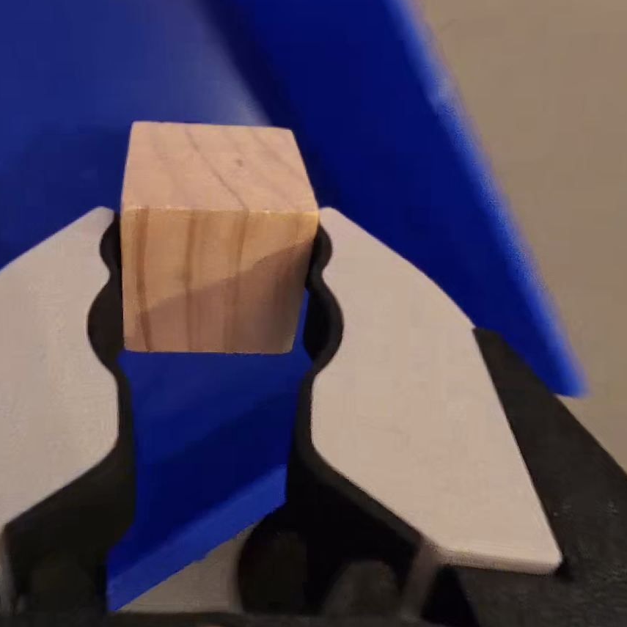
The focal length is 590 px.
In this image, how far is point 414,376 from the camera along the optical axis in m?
0.089

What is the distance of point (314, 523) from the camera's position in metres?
0.078

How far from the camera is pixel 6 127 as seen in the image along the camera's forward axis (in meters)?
0.217

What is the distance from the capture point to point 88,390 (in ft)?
0.255
